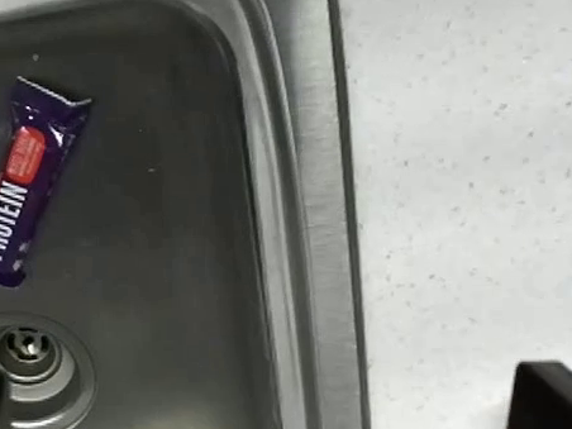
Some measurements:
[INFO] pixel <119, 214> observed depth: 61.0 cm
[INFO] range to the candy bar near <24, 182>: 58.7 cm
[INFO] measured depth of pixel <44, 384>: 65.2 cm
